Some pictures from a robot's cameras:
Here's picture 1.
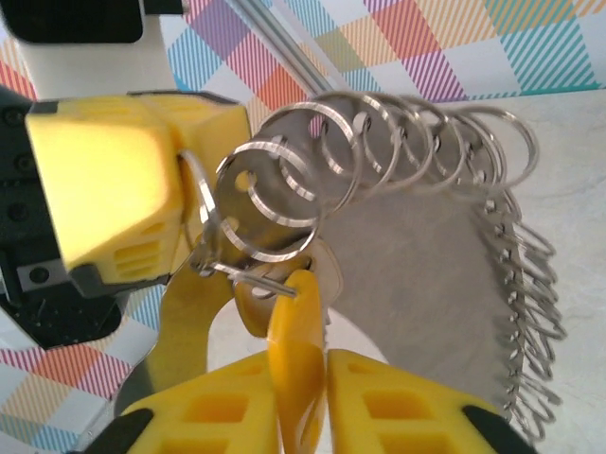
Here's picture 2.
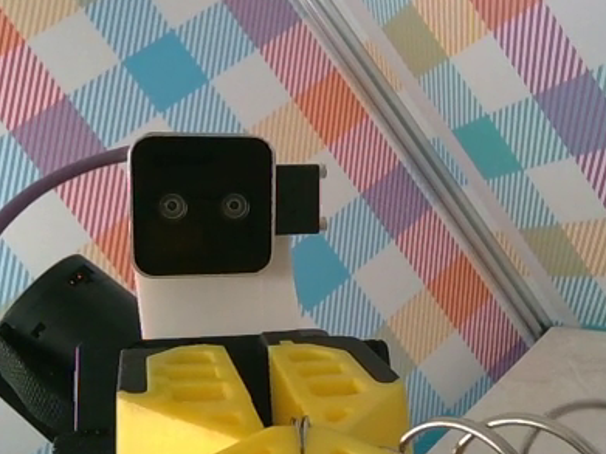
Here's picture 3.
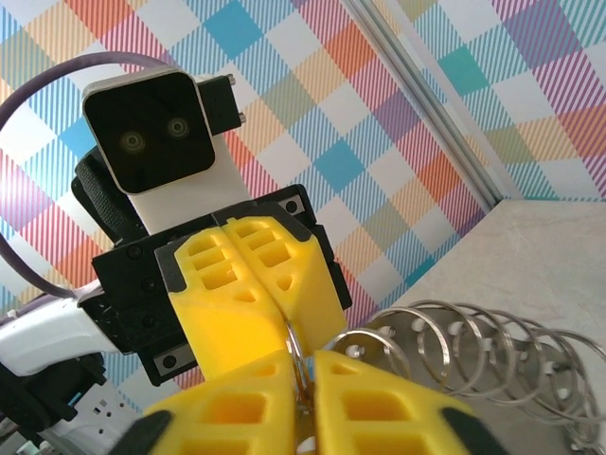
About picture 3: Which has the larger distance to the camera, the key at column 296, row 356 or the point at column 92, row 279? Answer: point at column 92, row 279
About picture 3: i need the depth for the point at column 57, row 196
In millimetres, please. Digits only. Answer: 701
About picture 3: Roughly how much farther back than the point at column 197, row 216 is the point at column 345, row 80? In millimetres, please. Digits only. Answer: 623
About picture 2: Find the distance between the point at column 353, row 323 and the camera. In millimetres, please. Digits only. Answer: 903
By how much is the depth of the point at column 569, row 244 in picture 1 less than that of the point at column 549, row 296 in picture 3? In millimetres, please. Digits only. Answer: 207
